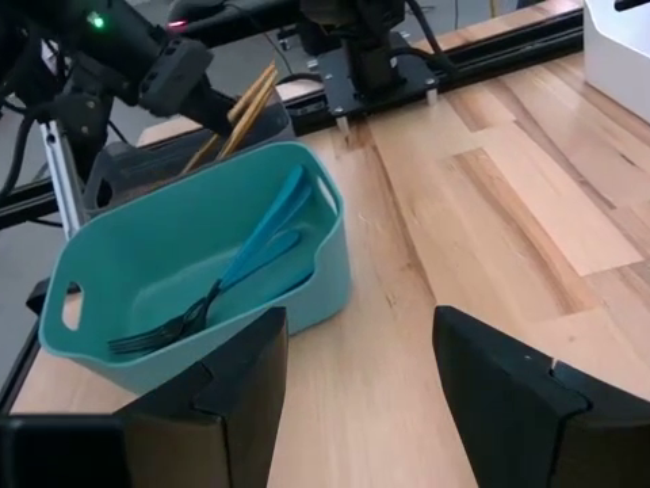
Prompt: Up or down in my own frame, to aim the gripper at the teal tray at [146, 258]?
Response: Down

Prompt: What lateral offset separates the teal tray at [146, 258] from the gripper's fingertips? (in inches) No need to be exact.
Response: Left by 6 in

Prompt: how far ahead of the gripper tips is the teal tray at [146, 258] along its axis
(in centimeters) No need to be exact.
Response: 25 cm

